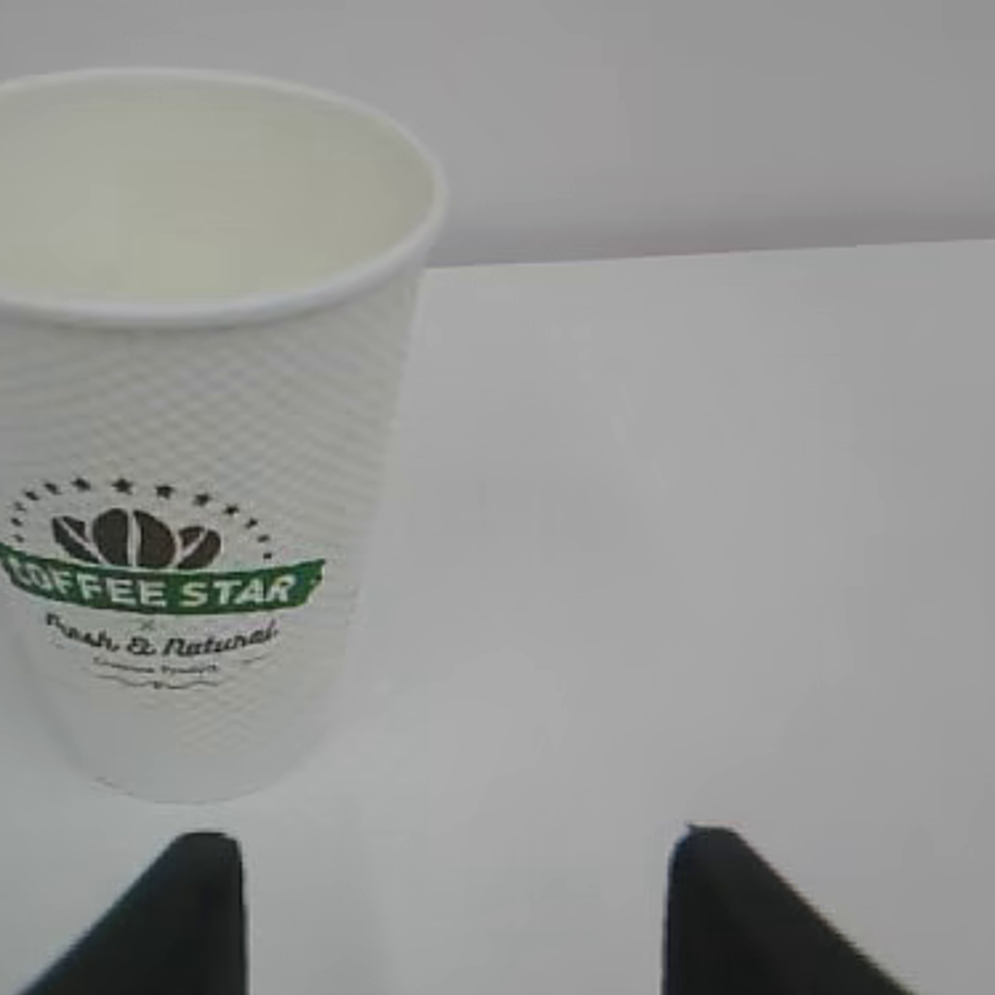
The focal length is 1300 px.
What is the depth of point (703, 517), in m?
0.334
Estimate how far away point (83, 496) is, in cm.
19.8
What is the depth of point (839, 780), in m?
0.268
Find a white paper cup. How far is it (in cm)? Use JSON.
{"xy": [150, 270], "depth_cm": 24.9}
